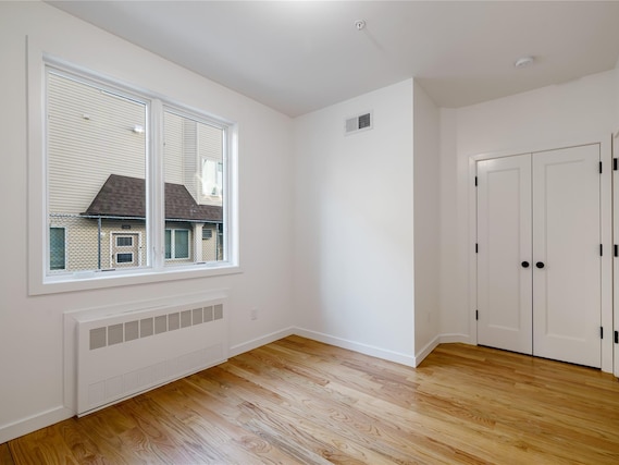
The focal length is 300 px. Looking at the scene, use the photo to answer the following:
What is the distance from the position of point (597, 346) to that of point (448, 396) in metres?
1.64

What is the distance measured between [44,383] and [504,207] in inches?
165

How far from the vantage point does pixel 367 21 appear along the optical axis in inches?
82.4

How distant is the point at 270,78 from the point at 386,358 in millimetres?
3015

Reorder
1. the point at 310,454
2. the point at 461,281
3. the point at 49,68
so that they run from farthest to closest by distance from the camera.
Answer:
the point at 461,281
the point at 49,68
the point at 310,454

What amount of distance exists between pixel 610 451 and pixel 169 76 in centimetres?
412

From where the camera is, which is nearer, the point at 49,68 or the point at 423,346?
the point at 49,68

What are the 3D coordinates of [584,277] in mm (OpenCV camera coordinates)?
(2617, 425, 2683)

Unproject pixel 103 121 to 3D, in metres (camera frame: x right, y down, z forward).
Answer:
(-1.64, -0.89, 2.47)

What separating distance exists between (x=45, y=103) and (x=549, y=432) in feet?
13.1

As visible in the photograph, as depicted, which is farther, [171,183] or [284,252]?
[284,252]

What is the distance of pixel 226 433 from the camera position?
193 cm

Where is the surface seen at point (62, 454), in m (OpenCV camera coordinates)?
(-1.41, 1.27, 1.78)

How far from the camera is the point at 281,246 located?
375 cm

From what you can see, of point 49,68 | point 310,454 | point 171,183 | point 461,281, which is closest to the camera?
point 310,454

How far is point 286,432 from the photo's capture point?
1.91 m

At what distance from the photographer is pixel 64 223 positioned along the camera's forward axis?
2.26 metres

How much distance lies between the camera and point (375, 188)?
310 centimetres

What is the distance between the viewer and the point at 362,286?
320 cm

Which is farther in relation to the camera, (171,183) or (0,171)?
(171,183)

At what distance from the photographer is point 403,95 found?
2.87 metres

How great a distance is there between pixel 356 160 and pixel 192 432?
276 centimetres

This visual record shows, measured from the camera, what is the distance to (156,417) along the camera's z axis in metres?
2.11
